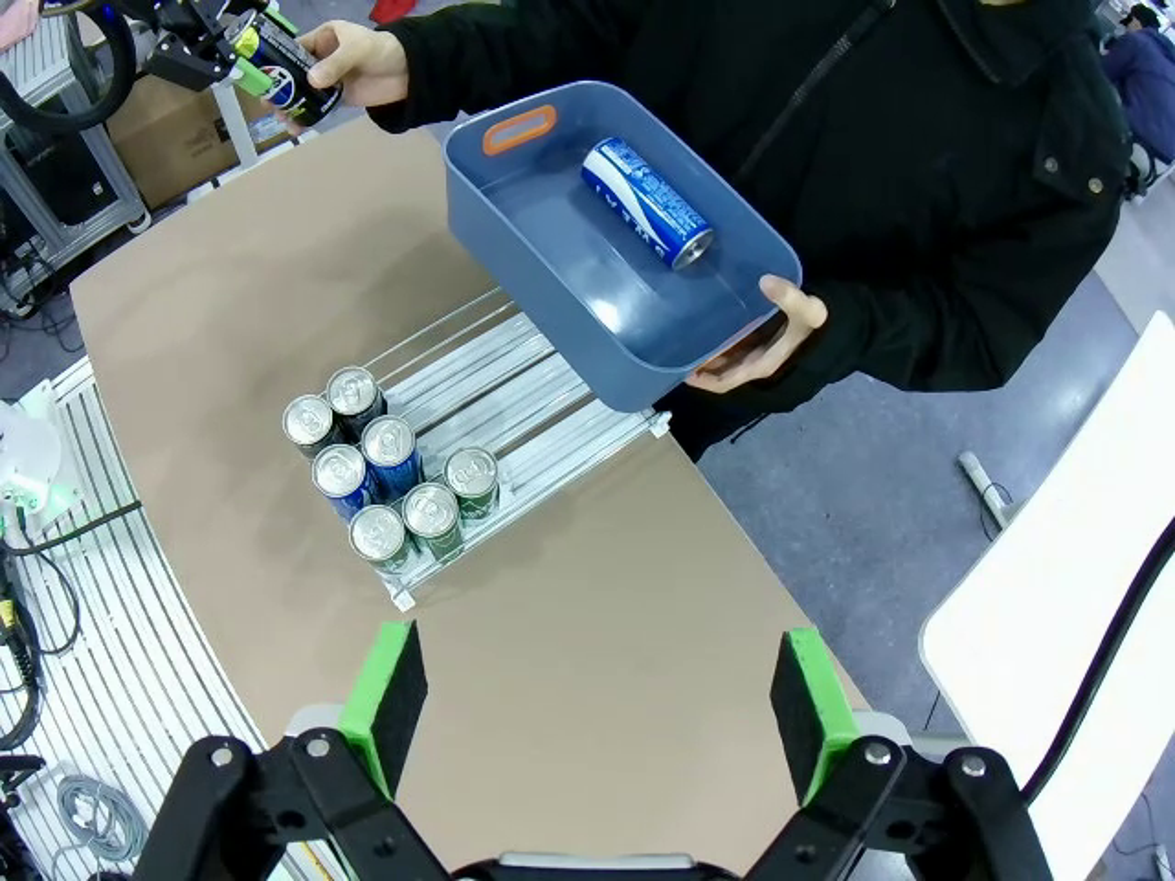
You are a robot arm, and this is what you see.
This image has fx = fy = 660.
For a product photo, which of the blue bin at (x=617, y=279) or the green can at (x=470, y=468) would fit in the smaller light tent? the green can
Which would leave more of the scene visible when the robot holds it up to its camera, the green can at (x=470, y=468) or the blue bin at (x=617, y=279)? the green can
